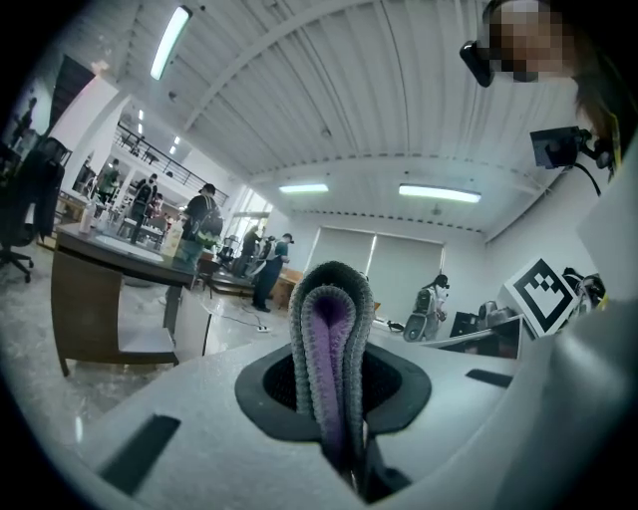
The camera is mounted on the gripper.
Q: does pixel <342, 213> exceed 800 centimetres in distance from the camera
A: No.
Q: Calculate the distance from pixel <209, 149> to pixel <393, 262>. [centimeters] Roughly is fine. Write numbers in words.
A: Five hundred one centimetres.
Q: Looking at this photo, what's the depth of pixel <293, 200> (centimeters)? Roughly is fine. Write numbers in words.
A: Four hundred forty centimetres.
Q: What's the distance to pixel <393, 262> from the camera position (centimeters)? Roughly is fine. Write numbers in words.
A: Three hundred sixty-one centimetres.
